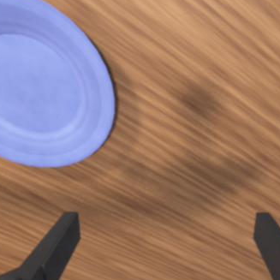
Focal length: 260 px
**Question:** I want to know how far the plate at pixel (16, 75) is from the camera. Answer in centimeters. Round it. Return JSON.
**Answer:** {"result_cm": 30}

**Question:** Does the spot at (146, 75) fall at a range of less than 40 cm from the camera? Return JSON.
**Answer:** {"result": true}

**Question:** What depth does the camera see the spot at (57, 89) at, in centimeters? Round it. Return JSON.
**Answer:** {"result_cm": 30}

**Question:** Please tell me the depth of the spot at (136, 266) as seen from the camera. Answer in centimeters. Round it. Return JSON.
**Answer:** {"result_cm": 47}

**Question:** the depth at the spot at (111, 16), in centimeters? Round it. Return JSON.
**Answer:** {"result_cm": 26}

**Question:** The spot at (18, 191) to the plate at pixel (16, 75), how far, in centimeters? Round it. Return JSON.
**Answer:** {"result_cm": 18}

